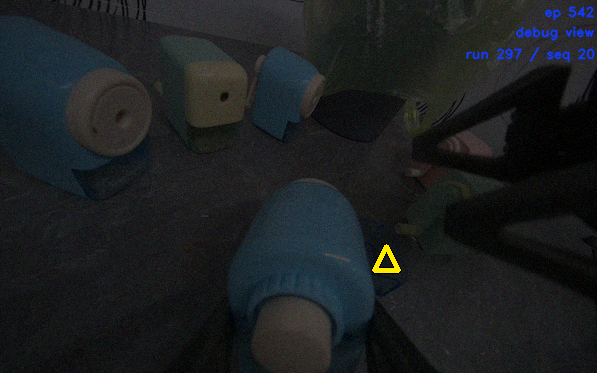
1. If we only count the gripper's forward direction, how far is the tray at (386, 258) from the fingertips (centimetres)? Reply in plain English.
Approximately 9.3 centimeters.
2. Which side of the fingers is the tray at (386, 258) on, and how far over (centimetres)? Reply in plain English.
Roughly 8.9 centimeters to the right for the tray at (386, 258).
